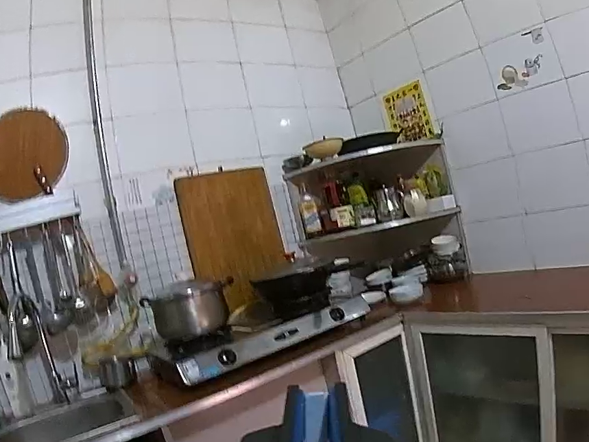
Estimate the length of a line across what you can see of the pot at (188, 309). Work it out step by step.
True size: about 17.2 cm
Edges: (184, 281), (197, 336)
Size in the image = sqrt((197 - 184)^2 + (336 - 281)^2) = 57 px
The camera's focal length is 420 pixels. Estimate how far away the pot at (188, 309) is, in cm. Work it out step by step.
Distance = focal length * true size / size in the image = 420 * 17.2 / 57 = 126.7 cm
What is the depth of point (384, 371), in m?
1.451
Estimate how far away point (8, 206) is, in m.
1.200
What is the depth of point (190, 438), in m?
1.051
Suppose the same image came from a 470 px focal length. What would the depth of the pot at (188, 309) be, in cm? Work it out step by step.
Distance = focal length * true size / size in the image = 470 * 17.2 / 57 = 141.8 cm
